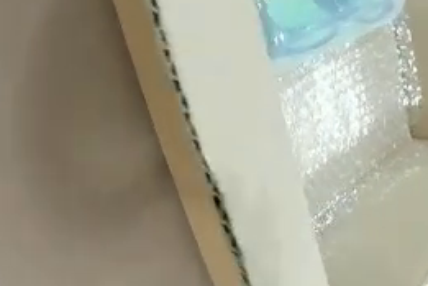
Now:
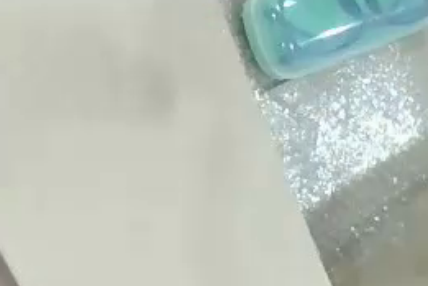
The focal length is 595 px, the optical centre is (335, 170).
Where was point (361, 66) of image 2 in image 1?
[325, 60]
